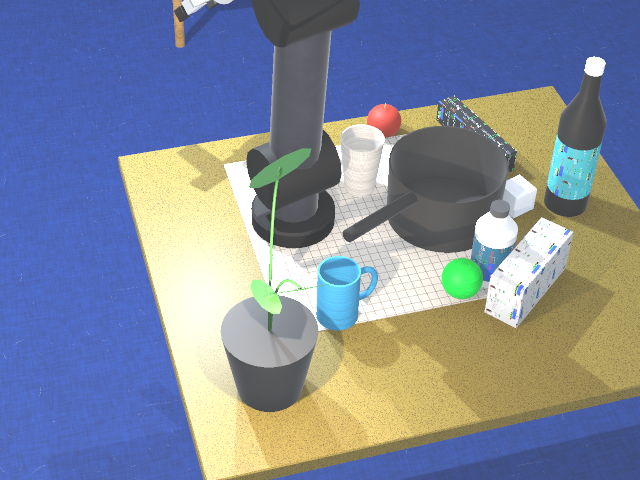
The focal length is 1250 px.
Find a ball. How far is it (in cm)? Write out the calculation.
Pixel: (462, 278)
Opposite edges: (441, 278), (482, 278)
Size in pixels = 482 - 441 = 41 px
Real size ≈ 6.5 cm
Distance from the camera = focal length × real size / size in pixels = 1250 × 6.5 / 41 = 198.2 cm
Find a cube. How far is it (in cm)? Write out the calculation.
Pixel: (519, 195)
Opposite edges: (513, 178), (527, 211)
Size in pixels = √((527 - 513)² + (211 - 178)²) = 36 px
Real size ≈ 6.3 cm
Distance from the camera = focal length × real size / size in pixels = 1250 × 6.3 / 36 = 218.8 cm
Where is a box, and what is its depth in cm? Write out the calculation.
Pixel: (528, 272)
Opposite edges: (492, 315), (563, 228)
Size in pixels = √((563 - 492)² + (315 - 228)²) = 112 px
Real size ≈ 18.7 cm
Distance from the camera = focal length × real size / size in pixels = 1250 × 18.7 / 112 = 208.7 cm
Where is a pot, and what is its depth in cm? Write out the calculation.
Pixel: (439, 177)
Opposite edges: (407, 241), (472, 131)
Size in pixels = √((472 - 407)² + (241 - 131)²) = 128 px
Real size ≈ 22.9 cm
Distance from the camera = focal length × real size / size in pixels = 1250 × 22.9 / 128 = 223.6 cm
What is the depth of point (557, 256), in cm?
200.1
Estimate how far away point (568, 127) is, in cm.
205.2
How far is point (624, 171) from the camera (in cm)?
340.0
